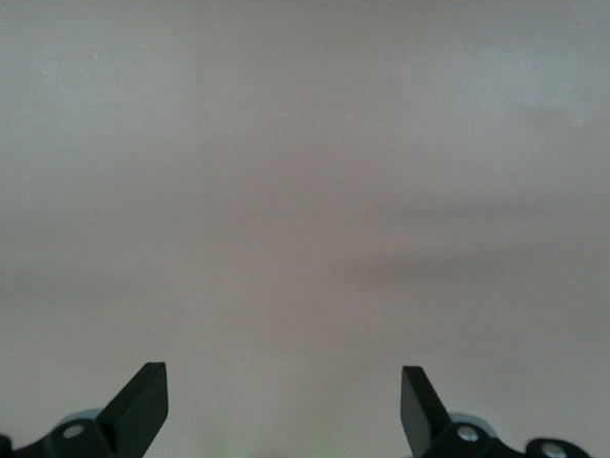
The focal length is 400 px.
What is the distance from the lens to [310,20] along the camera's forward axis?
1.757 feet

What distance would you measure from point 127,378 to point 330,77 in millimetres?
565

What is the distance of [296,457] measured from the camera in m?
0.71

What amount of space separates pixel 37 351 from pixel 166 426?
23.8cm

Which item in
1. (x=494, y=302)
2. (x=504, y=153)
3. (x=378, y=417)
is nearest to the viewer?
(x=504, y=153)

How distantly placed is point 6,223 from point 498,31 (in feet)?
2.47

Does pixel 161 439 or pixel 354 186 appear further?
pixel 161 439

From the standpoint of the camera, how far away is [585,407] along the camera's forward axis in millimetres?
716

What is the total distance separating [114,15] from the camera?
52.2cm

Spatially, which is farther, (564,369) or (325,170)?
(564,369)

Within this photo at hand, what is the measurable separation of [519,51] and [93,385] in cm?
83.1

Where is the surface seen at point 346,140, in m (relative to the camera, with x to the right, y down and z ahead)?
(0.060, -0.128, 0.577)

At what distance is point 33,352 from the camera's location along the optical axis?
2.070 feet

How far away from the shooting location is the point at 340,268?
0.62 metres

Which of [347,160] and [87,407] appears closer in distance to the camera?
[347,160]

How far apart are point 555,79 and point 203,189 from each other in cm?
53.9

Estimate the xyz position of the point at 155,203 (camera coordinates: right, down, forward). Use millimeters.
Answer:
(-217, -37, 584)

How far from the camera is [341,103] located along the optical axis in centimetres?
56.4

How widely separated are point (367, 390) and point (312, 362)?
112mm

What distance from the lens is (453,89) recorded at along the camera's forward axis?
56.7 centimetres

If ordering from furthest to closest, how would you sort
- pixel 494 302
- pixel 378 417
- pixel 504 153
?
pixel 378 417
pixel 494 302
pixel 504 153

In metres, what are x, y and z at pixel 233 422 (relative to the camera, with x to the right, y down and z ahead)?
(-0.121, 0.330, 0.682)

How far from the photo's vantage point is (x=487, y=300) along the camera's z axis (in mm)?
652
